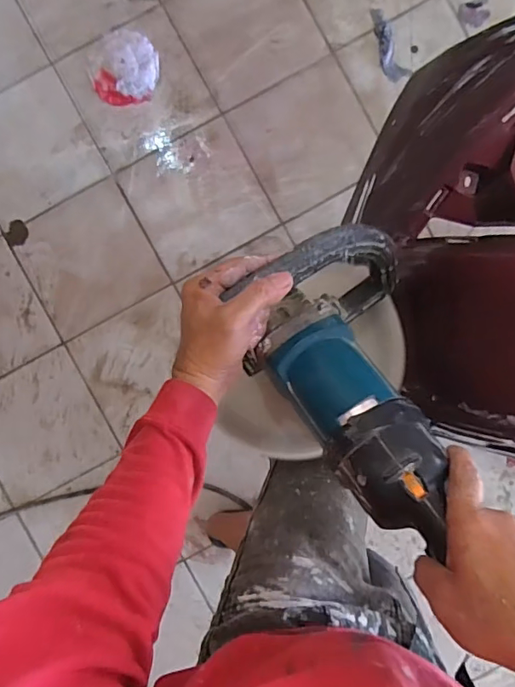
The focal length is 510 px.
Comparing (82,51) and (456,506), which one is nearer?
(456,506)

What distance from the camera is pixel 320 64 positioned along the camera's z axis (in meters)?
1.21

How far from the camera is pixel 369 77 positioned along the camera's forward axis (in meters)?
1.20

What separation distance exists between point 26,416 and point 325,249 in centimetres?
101.4

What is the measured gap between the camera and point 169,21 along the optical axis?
1.21 meters

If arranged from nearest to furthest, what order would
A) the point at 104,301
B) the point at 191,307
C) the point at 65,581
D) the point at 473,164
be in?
the point at 65,581
the point at 191,307
the point at 473,164
the point at 104,301

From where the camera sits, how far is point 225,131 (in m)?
1.21

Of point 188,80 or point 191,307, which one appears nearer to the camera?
point 191,307

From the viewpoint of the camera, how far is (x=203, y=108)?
3.987ft

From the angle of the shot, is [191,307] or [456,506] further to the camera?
[191,307]

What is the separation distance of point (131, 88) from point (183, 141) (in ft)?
0.55

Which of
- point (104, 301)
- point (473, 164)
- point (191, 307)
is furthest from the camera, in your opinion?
point (104, 301)

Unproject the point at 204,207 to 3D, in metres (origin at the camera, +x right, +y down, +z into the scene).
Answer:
(-0.126, -0.326, 1.221)

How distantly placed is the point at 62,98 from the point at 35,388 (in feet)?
2.27

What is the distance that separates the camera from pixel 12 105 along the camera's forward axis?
1.21 m

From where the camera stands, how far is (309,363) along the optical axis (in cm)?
49.0

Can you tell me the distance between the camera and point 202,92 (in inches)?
47.88

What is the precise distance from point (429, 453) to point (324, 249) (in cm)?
18.8

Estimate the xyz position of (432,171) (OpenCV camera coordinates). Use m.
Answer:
(0.194, -0.190, 0.567)

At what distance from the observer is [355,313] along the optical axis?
540 millimetres

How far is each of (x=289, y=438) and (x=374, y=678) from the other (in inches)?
9.85

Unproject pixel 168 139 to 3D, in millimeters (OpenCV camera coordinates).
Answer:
(-210, -485, 1211)

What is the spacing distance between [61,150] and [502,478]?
1.31 meters
